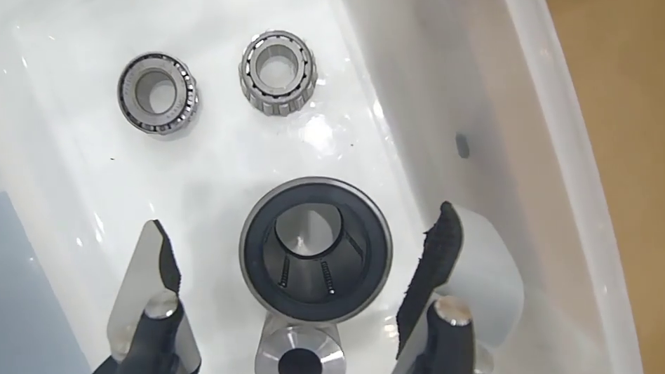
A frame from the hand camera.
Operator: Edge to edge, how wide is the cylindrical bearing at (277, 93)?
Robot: Around 3.6 centimeters
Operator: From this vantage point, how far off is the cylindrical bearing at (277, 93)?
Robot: Around 15.6 centimeters
